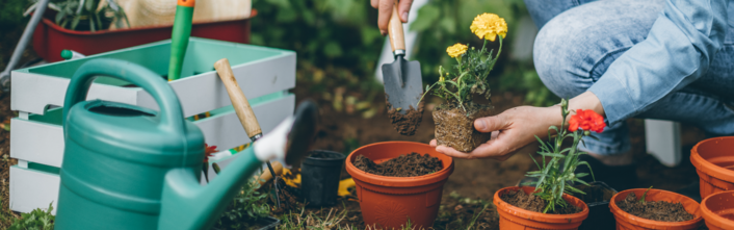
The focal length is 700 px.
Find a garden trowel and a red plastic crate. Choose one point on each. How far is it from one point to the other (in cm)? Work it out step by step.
Garden trowel: at (243, 110), depth ≈ 117.0 cm
Red plastic crate: at (125, 36), depth ≈ 137.4 cm
Gap in the image plane ≈ 30.6 cm
Depth gap = 137.4 - 117.0 = 20.4 cm
Straight-line distance = sqrt(gap in the image plane^2 + depth gap^2) = sqrt(30.6^2 + 20.4^2) = 36.8 cm
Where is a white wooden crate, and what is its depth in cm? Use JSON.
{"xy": [188, 90], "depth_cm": 116.0}
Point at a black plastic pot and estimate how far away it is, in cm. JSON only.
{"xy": [321, 177], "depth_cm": 124.0}
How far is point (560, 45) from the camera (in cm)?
122.9
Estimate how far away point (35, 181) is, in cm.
113.0
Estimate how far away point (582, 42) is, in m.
1.21
